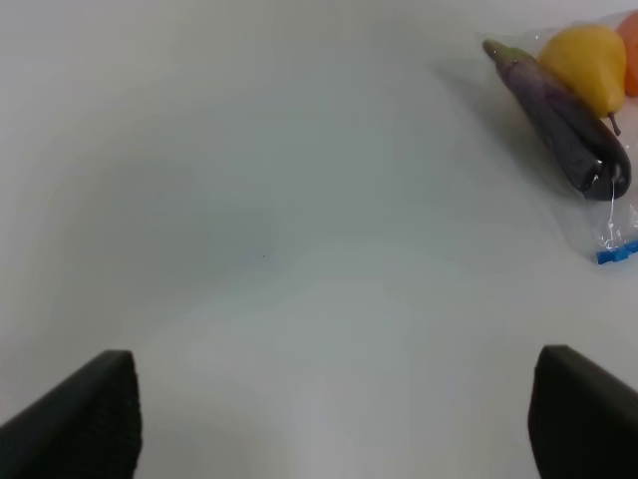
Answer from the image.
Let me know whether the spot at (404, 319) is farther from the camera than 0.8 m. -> nope
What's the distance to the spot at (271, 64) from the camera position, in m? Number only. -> 0.465
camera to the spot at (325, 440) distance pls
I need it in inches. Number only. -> 13.0
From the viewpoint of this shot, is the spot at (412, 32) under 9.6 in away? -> nope
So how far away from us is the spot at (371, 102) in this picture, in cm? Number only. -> 45.3
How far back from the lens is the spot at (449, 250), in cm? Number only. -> 39.5
